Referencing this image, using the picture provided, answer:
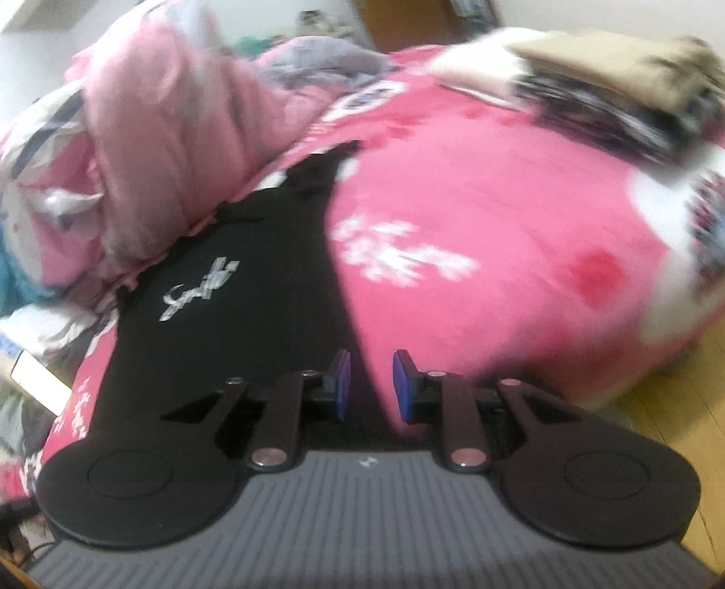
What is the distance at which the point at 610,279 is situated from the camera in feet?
0.614

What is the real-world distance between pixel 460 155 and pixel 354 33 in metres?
2.136

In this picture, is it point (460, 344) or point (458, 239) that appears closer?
point (460, 344)

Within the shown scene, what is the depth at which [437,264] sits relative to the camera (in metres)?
0.270

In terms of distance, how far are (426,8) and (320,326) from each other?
2.631m

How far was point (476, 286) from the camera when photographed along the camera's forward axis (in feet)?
0.778

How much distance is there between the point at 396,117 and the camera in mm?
586

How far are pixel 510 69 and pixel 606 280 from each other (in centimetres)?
37.4

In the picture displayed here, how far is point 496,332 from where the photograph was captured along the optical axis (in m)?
0.206

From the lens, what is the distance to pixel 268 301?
0.338 m

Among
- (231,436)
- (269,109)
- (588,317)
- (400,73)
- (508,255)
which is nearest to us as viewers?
(231,436)

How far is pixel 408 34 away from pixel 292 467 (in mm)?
2614

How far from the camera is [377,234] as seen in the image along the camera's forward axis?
1.102 feet

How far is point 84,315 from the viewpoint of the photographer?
2.235ft

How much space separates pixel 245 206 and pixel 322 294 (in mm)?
366

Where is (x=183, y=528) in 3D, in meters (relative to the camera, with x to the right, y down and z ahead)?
(-0.028, 0.037, 0.036)

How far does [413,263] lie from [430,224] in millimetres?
51

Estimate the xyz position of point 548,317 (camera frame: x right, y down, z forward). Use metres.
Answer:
(0.116, 0.021, 0.196)

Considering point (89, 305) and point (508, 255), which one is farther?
point (89, 305)

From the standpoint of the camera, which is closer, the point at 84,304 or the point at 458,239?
the point at 458,239

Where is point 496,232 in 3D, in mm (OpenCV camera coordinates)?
(106, -44, 265)

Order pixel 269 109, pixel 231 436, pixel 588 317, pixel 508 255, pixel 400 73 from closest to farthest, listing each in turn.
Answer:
1. pixel 231 436
2. pixel 588 317
3. pixel 508 255
4. pixel 269 109
5. pixel 400 73

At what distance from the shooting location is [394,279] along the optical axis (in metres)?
0.282
